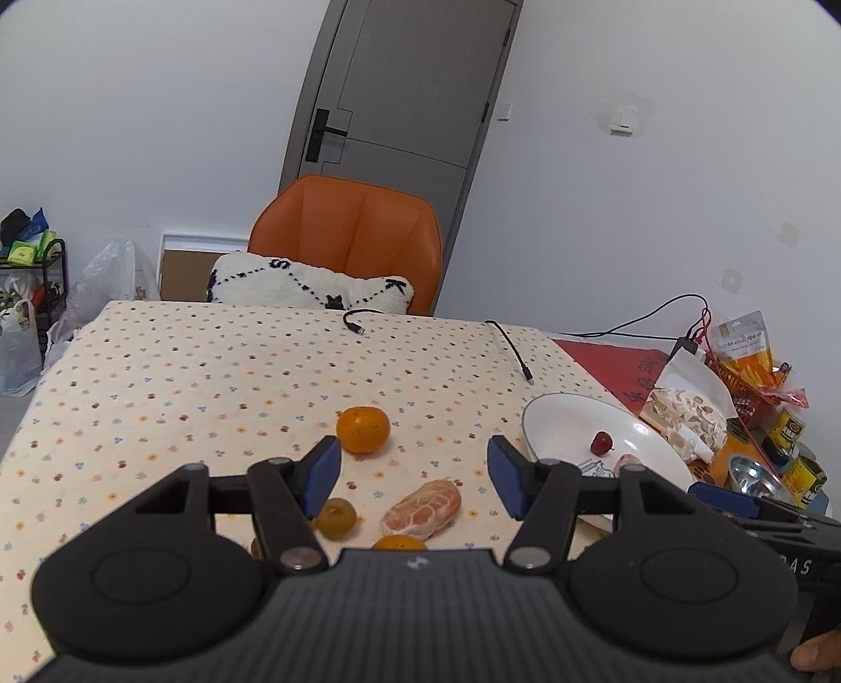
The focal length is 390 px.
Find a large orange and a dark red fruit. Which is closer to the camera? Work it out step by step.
Large orange: pixel (363, 427), depth ≈ 29.6 cm
Dark red fruit: pixel (603, 442), depth ≈ 37.7 cm
Depths: 29.6 < 37.7
Closer to the camera: large orange
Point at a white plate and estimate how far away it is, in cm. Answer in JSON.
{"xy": [562, 425], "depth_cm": 39.9}
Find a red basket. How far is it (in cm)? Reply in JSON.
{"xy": [749, 404], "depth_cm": 58.0}
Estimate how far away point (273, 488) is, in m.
0.084
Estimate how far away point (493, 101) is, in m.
1.597
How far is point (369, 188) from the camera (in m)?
0.959
